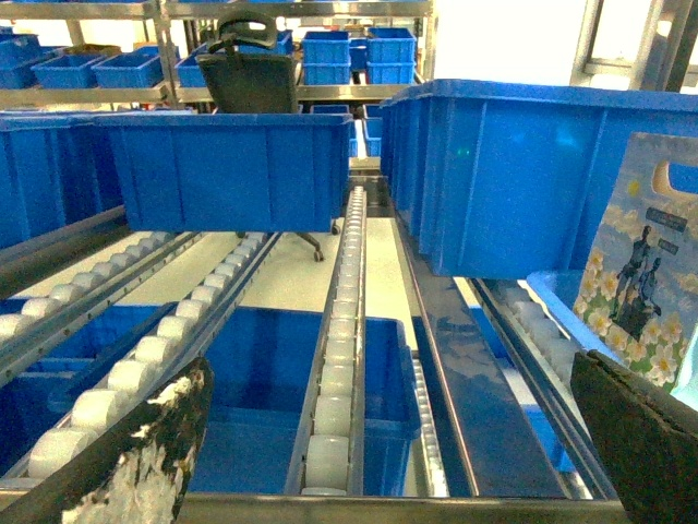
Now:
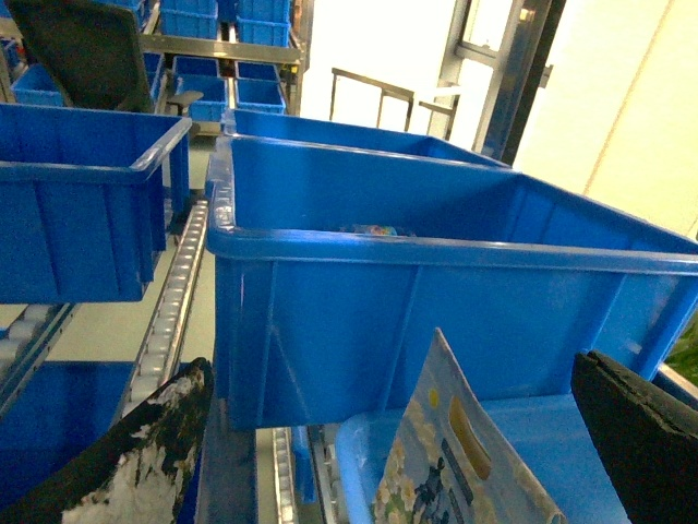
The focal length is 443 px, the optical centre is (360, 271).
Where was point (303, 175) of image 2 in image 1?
hidden
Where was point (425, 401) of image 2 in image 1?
[624, 196]
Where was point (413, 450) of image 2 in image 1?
[613, 244]
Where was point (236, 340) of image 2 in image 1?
[449, 178]
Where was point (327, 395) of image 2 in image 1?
[518, 243]
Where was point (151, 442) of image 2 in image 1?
on the gripper
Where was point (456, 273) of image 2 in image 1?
[638, 122]
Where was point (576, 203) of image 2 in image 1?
out of view
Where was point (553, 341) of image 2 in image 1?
out of view
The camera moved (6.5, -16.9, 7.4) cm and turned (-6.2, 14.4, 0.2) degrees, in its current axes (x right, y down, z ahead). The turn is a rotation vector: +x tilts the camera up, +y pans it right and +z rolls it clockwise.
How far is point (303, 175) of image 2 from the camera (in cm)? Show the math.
Same point in image 1: hidden, so can't triangulate
Estimated depth ≈ 60.0 cm
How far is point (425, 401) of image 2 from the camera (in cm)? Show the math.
Same point in image 1: (624, 196)
Lens distortion: small
With the camera's turn undone = (624, 196) rotated by (6.2, -14.4, -0.2) degrees = (494, 155)
Disparity in y = 155 - 401 = -246 px
Pixels from centre = 155 - 271 = -116 px
Depth = (focal length * move down - pixels from centre * move ahead) / disparity = (443 * (-16.9) - (-116) * 7.4) / (-246) = (-7486.7 - (-858.4)) / (-246) = -6628.3 / (-246) = 26.9 cm
